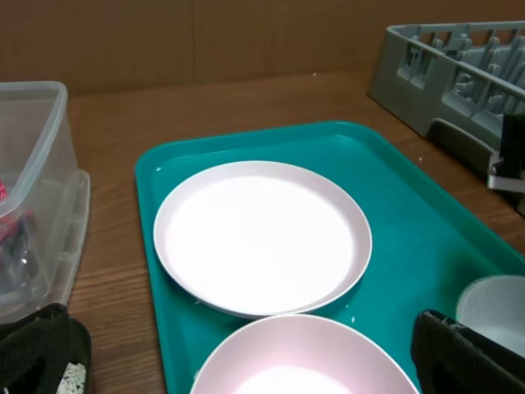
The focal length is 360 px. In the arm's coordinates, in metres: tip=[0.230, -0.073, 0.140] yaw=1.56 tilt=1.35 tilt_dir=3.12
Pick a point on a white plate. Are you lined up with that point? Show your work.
White plate: at (259, 236)
Going straight down, the gripper lands: below the picture
Error right in the picture ≈ 0.021 m
Error up in the picture ≈ 0.174 m
Picture right, in the arm's axes = (cos(yaw), sin(yaw)) = (cos(1.56), sin(1.56)) = (0.011, 1.000)
Picture up, in the arm's axes = (-sin(yaw), cos(yaw)) = (-1.000, 0.011)
Move = error right · picture right + error up · picture up = 0.021 · (0.011, 1.000) + 0.174 · (-1.000, 0.011) = (-0.174, 0.023) m
Goal = tip + move = (0.230, -0.073) + (-0.174, 0.023) = (0.056, -0.050) m
Distance to move = √((-0.174)² + 0.023²) = 0.176 m
Lined up (within 0.02 m)? 0.176 ≥ 0.02, so no
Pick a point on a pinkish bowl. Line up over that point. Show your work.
Pinkish bowl: at (308, 356)
Going straight down, the gripper lands: below the picture
Error right in the picture ≈ 0.046 m
Error up in the picture ≈ 0.055 m
Picture right, in the arm's axes = (cos(yaw), sin(yaw)) = (cos(1.56), sin(1.56)) = (0.011, 1.000)
Picture up, in the arm's axes = (-sin(yaw), cos(yaw)) = (-1.000, 0.011)
Move = error right · picture right + error up · picture up = 0.046 · (0.011, 1.000) + 0.055 · (-1.000, 0.011) = (-0.054, 0.047) m
Goal = tip + move = (0.230, -0.073) + (-0.054, 0.047) = (0.176, -0.026) m
Distance to move = √((-0.054)² + 0.047²) = 0.072 m
Lined up to begin with (within 0.02 m)? 0.072 ≥ 0.02, so no
